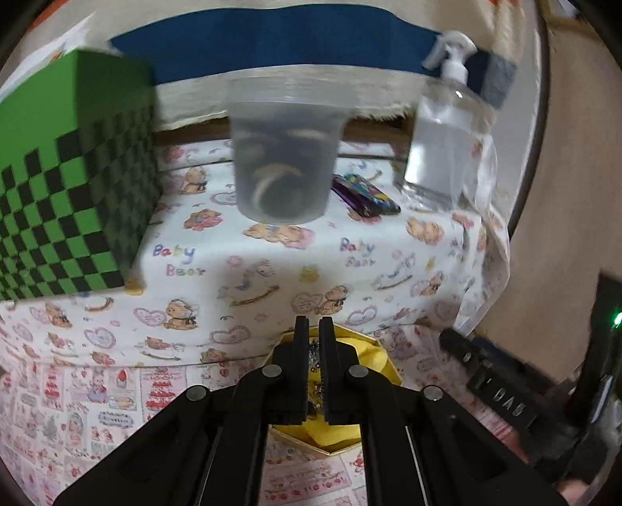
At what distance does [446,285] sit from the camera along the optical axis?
0.257m

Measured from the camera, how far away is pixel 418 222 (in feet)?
0.668

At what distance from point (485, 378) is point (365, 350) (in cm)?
12.7

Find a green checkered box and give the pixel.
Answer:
(70,218)

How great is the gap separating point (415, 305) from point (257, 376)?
24.6 cm

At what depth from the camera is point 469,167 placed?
0.232m

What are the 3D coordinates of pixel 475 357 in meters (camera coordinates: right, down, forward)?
(0.112, 0.070, 0.125)

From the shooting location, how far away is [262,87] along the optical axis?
0.119 m

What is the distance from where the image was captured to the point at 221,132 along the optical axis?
21.5cm

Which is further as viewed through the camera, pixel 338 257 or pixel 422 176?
pixel 422 176

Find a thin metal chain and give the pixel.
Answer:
(314, 352)

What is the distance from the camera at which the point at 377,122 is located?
0.301 metres

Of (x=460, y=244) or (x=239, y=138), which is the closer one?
(x=239, y=138)

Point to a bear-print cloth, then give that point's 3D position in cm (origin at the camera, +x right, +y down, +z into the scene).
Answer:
[312, 265], at (0.1, 0.9, 17.8)

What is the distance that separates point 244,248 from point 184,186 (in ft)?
0.393

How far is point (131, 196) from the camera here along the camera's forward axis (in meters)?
0.128

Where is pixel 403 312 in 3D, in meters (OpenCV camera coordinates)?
(0.109, 0.070, 0.267)

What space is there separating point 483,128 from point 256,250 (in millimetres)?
288

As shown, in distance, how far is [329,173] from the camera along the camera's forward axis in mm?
176

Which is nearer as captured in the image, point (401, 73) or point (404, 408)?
point (404, 408)

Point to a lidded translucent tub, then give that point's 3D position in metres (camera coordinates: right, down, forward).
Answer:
(286,155), at (-0.016, -0.064, 0.150)

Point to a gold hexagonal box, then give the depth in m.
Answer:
(373,352), 0.201 m

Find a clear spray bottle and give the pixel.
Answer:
(446, 131)
